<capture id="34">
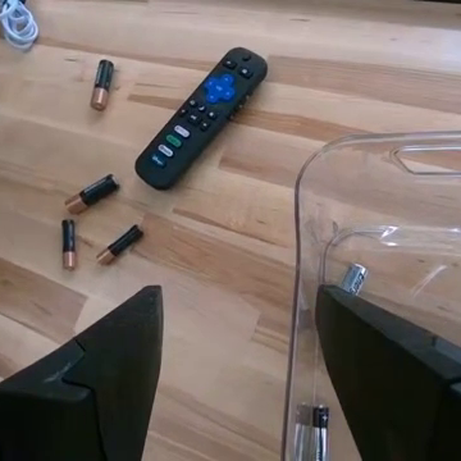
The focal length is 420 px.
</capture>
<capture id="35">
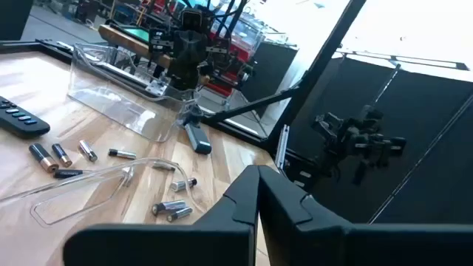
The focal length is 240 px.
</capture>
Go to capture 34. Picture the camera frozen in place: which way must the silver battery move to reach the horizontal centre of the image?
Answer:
left
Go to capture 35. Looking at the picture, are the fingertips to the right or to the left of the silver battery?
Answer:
right
